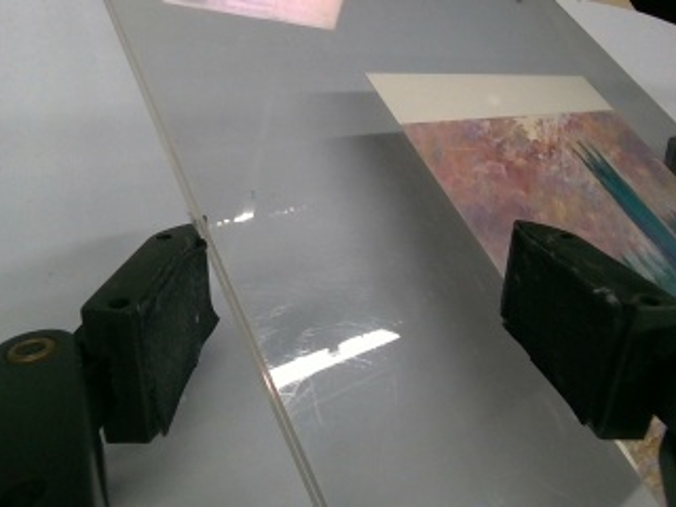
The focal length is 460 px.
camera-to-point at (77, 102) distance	4.8 inches
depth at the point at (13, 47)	4.7 inches
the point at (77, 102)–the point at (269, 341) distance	3.2 inches
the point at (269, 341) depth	4.8 inches
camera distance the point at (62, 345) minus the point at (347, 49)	-4.7 inches
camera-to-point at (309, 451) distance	4.5 inches
